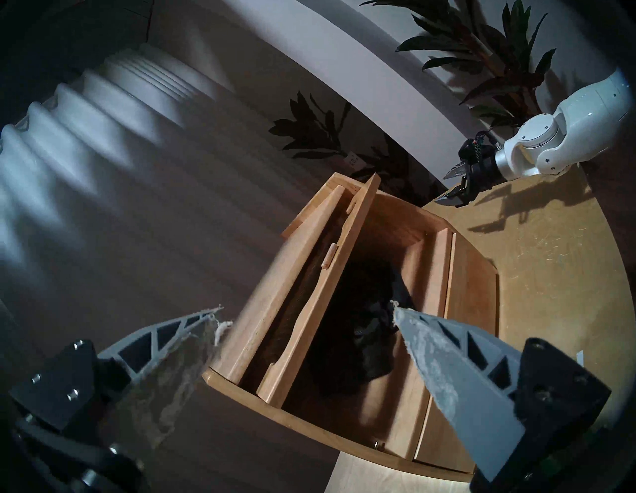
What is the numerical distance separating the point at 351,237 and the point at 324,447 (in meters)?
1.028

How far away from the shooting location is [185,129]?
1.358 metres

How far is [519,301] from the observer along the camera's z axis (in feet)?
1.275

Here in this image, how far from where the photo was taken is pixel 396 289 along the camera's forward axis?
0.432 m

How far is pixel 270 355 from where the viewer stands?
0.963ft

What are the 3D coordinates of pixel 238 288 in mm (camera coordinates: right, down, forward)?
(-350, 203, 1108)

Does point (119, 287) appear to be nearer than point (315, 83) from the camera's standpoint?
Yes

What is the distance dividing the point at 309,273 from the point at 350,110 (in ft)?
4.892

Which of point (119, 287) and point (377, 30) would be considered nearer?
point (119, 287)

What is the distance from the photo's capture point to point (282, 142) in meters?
1.659

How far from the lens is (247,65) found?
156.7cm

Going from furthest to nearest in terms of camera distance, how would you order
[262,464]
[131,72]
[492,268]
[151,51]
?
[151,51] > [131,72] > [262,464] > [492,268]

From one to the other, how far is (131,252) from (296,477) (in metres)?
1.153

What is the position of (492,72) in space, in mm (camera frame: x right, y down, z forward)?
(799, -773, 881)

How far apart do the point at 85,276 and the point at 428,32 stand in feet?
5.993

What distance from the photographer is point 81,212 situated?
2.993 ft

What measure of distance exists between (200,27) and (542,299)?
232.6cm

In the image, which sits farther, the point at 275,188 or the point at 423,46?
the point at 275,188

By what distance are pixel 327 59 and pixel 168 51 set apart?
1650mm

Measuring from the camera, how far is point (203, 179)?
1.250m

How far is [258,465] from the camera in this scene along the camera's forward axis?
791 mm

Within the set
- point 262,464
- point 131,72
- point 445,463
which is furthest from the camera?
point 131,72

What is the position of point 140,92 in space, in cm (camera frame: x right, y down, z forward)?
(-111.1, -97.6, 131.9)
